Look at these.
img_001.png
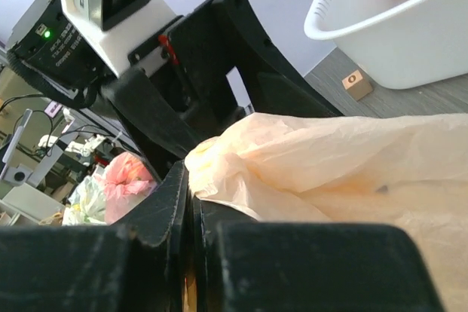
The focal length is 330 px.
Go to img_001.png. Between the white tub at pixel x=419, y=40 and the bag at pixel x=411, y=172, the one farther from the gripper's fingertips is the white tub.
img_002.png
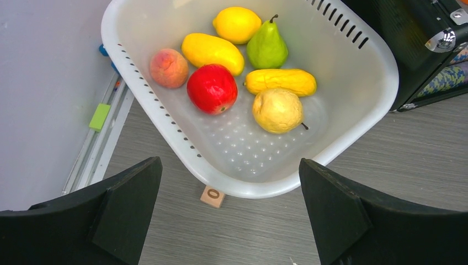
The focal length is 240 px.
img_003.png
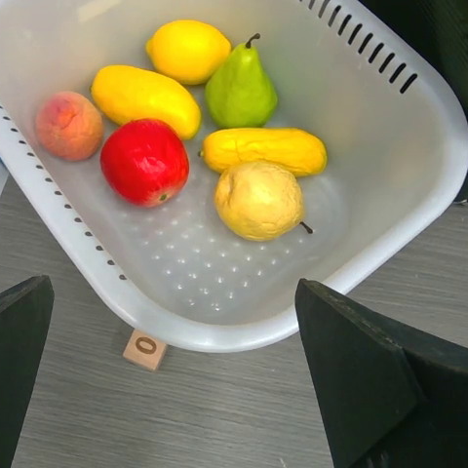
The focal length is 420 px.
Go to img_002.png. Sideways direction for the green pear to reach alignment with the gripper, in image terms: left.
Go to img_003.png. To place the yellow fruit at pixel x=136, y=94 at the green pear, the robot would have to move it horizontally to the right in the image.
